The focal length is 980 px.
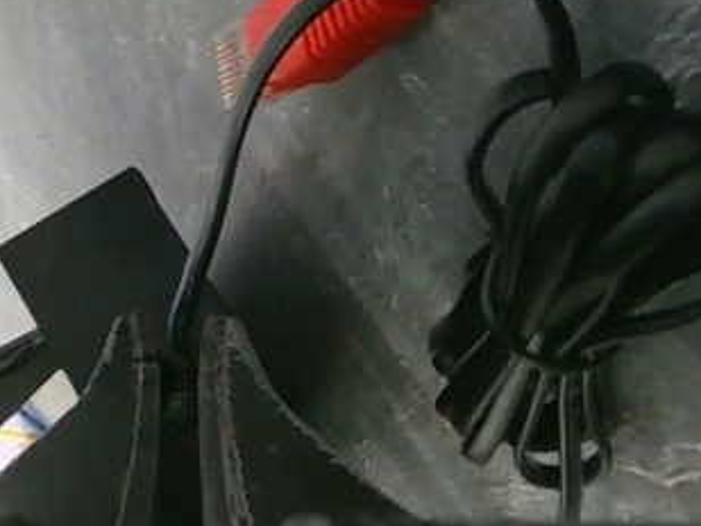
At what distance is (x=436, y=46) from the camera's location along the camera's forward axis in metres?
0.118

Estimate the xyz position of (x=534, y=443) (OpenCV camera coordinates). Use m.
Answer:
(0.022, 0.022, 0.127)

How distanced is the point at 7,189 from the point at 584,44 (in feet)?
0.985

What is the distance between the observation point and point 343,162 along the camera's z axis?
149mm

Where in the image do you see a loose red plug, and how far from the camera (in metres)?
[332, 26], 0.113 metres

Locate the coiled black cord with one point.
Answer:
(577, 243)

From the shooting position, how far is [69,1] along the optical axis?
0.210 metres

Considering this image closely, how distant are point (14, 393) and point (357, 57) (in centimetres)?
14.4

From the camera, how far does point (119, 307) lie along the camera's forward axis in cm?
16.0

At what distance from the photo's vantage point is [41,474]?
8.4cm

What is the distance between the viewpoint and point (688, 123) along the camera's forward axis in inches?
3.63

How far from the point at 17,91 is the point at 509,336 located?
0.714 feet

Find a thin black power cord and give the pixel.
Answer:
(271, 62)

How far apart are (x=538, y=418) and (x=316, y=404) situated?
92 mm

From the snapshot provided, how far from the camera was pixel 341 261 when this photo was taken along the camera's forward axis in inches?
6.51

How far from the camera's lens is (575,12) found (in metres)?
0.099

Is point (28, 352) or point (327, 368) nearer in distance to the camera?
point (327, 368)

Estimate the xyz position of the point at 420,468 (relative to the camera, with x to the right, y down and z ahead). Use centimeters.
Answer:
(1.2, 3.6, 18.0)

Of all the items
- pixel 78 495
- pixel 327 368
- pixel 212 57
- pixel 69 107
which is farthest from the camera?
pixel 69 107

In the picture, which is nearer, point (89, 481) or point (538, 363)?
point (89, 481)
